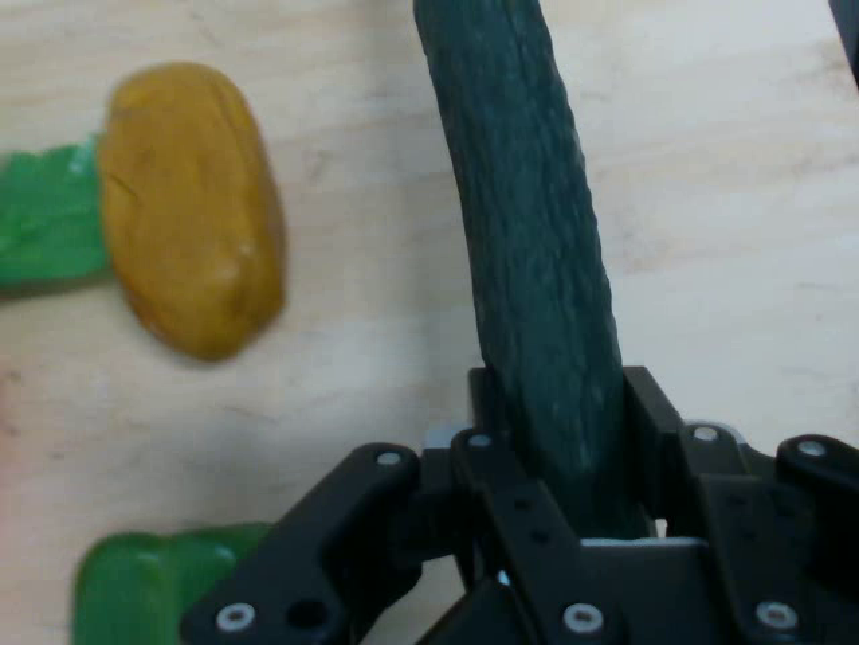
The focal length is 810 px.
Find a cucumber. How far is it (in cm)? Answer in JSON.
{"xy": [546, 329], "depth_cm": 17.6}
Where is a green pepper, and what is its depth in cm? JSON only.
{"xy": [138, 581], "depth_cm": 20.4}
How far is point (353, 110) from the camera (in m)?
0.305
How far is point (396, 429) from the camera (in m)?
0.269
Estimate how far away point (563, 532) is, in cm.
11.2
